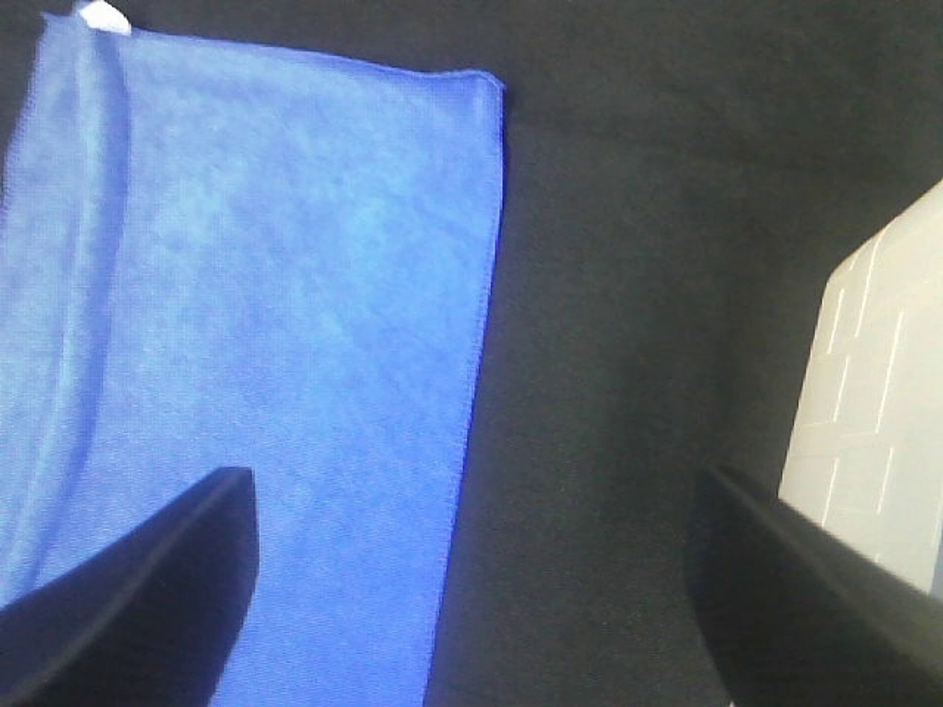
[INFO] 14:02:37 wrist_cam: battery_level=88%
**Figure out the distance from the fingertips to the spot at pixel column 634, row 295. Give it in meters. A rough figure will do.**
0.32

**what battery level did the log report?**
The log reported a battery level of 88%.

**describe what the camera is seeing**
A blue cloth lies on a dark fabric surface, with a pale object with line markings at the right edge and two blurry dark gripper fingers at the bottom.

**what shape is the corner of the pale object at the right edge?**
rounded

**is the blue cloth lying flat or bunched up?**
mostly flat, with a ridge on the left

